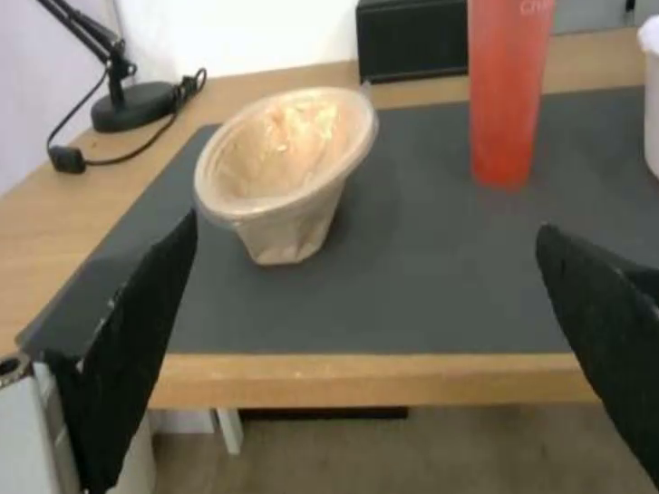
(1) What's the range from the camera to point (324, 355)?
Solution: Maybe 304 millimetres.
(2) Estimate the distance between the camera and point (454, 315).
Solution: 311 millimetres or so.
(3) Based on this photo, what's the distance between point (311, 69) and point (454, 315)?
Solution: About 620 millimetres.
(4) From the camera's point of view, is point (311, 69) or point (439, 288) farther away?
Solution: Point (311, 69), it's more distant.
